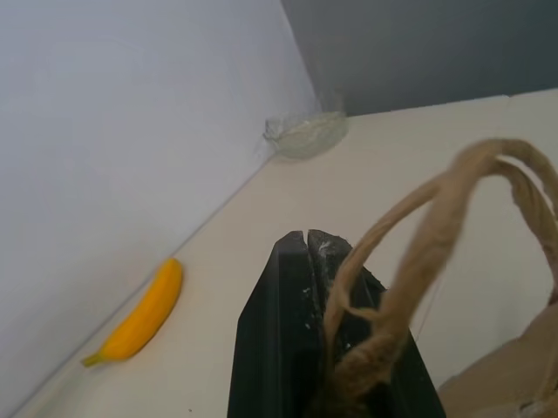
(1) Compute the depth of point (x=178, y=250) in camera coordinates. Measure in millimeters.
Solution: Approximately 643 mm.
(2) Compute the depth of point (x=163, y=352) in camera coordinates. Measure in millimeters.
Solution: Approximately 432 mm.
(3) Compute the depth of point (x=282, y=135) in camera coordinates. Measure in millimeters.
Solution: Approximately 787 mm.
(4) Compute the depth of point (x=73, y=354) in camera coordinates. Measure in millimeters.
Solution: Approximately 520 mm.
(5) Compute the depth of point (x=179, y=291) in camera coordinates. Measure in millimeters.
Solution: Approximately 514 mm.
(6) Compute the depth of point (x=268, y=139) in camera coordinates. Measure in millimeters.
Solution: Approximately 777 mm.
